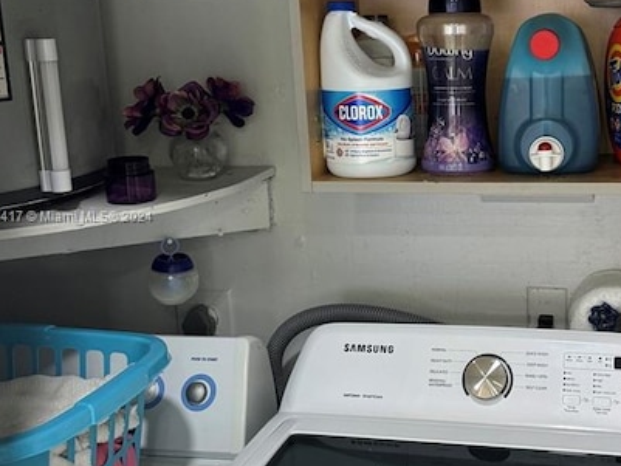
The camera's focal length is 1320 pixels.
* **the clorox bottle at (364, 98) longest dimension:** 25 cm
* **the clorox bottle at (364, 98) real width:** 13 cm
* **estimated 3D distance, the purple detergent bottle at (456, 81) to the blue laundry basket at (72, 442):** 72 cm
